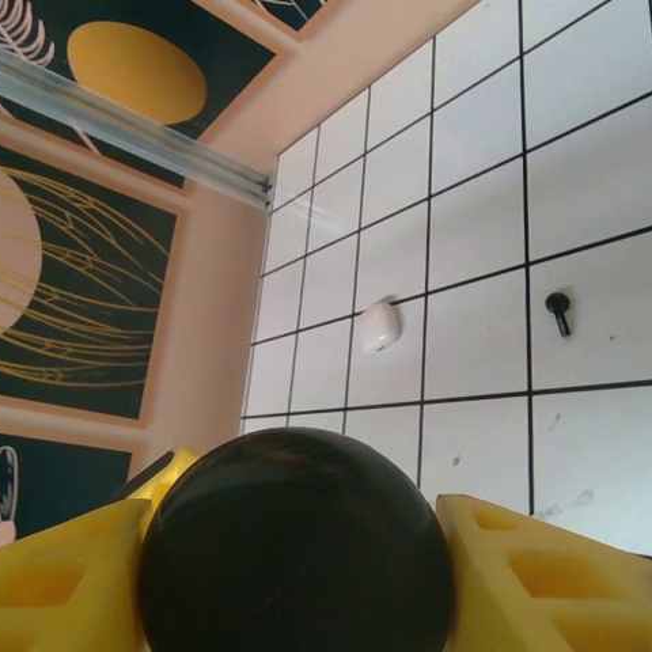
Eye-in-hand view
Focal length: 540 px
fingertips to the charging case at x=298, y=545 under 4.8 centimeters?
Yes.
